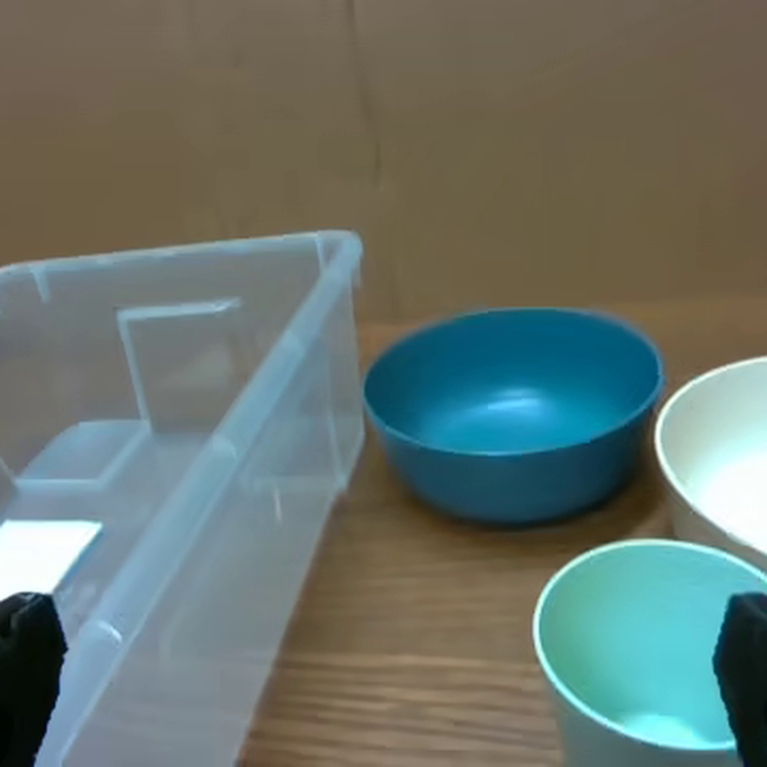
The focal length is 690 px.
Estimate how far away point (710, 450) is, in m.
0.360
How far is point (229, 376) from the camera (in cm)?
50.6
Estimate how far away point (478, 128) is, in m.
0.558
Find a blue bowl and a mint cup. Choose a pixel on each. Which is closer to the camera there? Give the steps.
Blue bowl: pixel (516, 390), depth: about 47.0 cm
Mint cup: pixel (629, 614), depth: about 24.8 cm
Comparison: 24.8 < 47.0
Closer to the camera: mint cup
